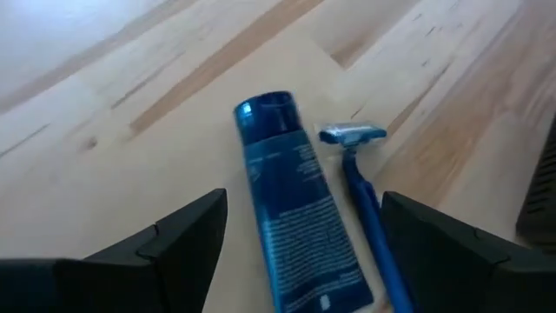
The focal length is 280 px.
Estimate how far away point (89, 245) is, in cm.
11.2
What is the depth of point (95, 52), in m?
0.137
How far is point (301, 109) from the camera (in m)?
0.153
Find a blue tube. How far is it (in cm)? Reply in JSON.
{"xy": [294, 217], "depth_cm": 11.2}
